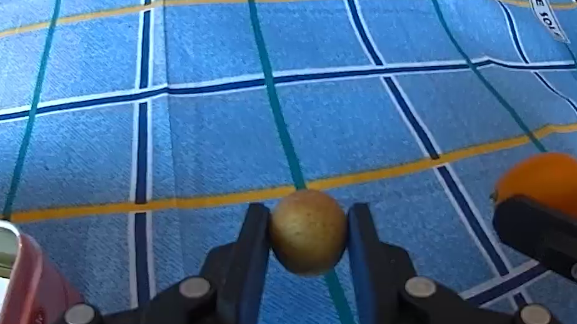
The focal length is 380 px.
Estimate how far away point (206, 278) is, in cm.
8.3
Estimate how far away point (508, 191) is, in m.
0.120
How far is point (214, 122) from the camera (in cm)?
20.9
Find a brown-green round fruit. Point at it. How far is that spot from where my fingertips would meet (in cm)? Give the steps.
Where the fingertips would meet: pixel (307, 218), depth ≈ 13.1 cm
Brown-green round fruit: pixel (306, 220), depth ≈ 10.8 cm
Forward = object depth − fingertip depth = 10.8 − 13.1 = -2.3 cm
Right of the fingertips ≈ 0.0 cm
Down from the fingertips ≈ -0.5 cm
Total distance = √(forward² + right² + down²) = √((-2.3)² + 0.0² + (-0.5)²) = 2.4 cm
